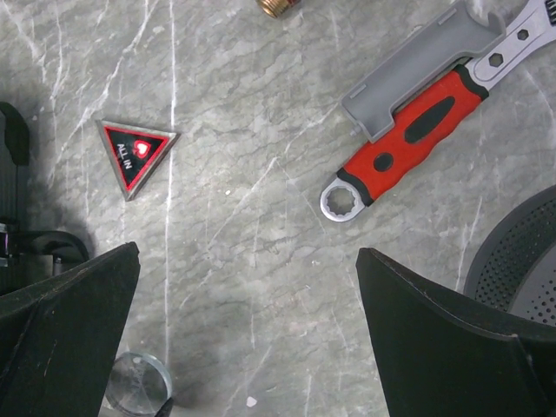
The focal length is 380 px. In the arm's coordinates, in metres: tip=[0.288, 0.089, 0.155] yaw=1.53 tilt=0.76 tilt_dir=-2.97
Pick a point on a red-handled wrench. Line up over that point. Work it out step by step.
Red-handled wrench: pixel (553, 19)
Where the gripper would land: (291, 206)
Gap right in the image ≈ 0.165 m
Gap up in the image ≈ 0.124 m
Image right, in the arm's axes = (cos(yaw), sin(yaw)) = (cos(1.53), sin(1.53)) = (0.041, 0.999)
Image up, in the arm's axes = (-sin(yaw), cos(yaw)) = (-0.999, 0.041)
Move = gap right × image right + gap up × image up = 0.165 × (0.041, 0.999) + 0.124 × (-0.999, 0.041) = (-0.117, 0.170) m
New position = tip + move = (0.288, 0.089) + (-0.117, 0.170) = (0.171, 0.259) m
Distance to move = √((-0.117)² + 0.170²) = 0.206 m
Lined up before moving (within 0.02 m)? 0.206 ≥ 0.02, so no
